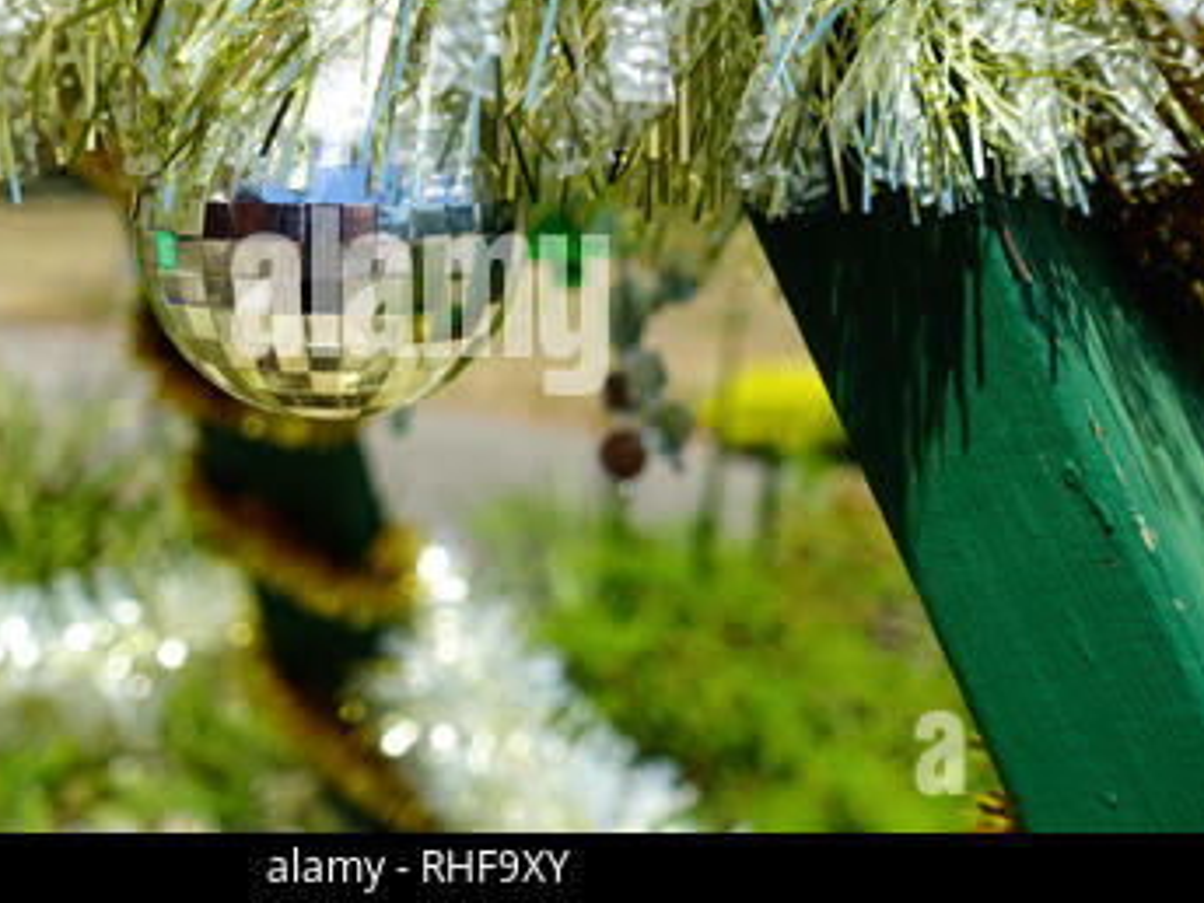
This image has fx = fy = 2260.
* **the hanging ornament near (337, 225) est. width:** 8 centimetres
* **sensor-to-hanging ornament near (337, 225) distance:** 40 centimetres
